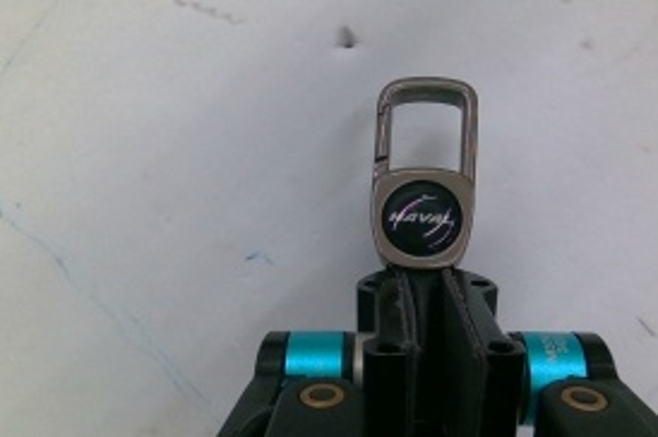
Ignore everything else; how wide is the round badge, in meters?
0.013 metres
What distance separates the round badge from the camera, in meters?
0.088 metres
